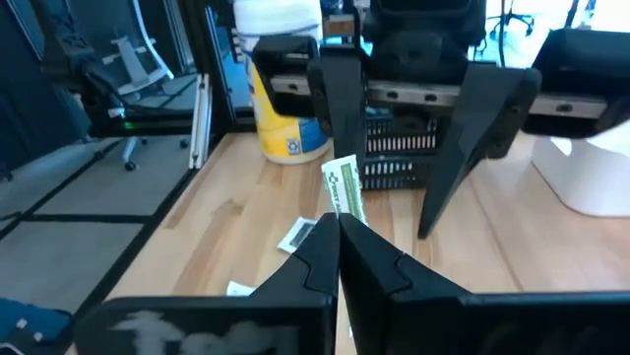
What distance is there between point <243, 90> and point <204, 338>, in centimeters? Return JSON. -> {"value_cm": 56.0}
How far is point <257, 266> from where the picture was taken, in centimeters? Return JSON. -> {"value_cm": 31.4}
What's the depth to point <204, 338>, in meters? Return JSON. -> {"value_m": 0.036}
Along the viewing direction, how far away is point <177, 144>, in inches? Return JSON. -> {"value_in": 93.7}
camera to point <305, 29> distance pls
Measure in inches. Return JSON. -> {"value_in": 14.9}
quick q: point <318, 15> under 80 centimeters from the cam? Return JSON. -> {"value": true}
